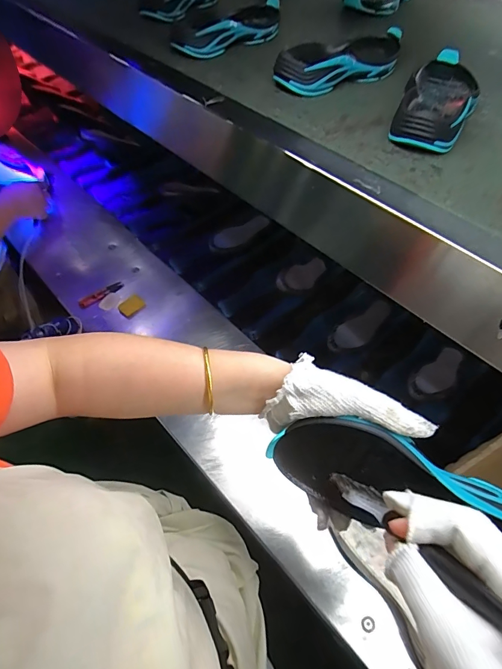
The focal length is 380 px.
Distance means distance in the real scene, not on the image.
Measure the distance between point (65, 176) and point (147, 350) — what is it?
1084 mm

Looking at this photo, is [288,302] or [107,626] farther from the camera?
[288,302]

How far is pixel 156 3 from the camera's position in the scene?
65.8cm

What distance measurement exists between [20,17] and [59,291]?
53.0cm

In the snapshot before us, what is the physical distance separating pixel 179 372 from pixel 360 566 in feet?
1.40

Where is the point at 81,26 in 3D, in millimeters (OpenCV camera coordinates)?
(-280, -508, 621)

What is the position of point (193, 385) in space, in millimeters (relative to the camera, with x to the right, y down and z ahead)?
(-49, 44, 322)

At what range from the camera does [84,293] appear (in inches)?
33.83

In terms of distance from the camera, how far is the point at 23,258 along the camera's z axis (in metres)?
0.96

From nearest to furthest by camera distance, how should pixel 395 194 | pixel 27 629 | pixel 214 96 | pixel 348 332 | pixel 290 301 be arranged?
pixel 27 629 < pixel 395 194 < pixel 214 96 < pixel 348 332 < pixel 290 301

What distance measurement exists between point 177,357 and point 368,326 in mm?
580

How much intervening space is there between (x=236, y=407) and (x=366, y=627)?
0.41 m

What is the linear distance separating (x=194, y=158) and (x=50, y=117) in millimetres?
1213

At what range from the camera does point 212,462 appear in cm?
64.2

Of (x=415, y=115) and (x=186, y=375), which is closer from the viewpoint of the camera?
(x=186, y=375)

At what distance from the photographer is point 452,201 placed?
365 mm

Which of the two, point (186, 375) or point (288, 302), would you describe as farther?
point (288, 302)

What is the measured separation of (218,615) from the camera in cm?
31.2

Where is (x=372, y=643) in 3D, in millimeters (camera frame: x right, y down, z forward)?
(166, 422, 513)

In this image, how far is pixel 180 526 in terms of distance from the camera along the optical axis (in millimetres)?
407

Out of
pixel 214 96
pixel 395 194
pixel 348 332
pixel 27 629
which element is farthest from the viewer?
pixel 348 332

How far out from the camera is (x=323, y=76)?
48.4cm

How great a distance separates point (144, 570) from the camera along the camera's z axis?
22.0 cm
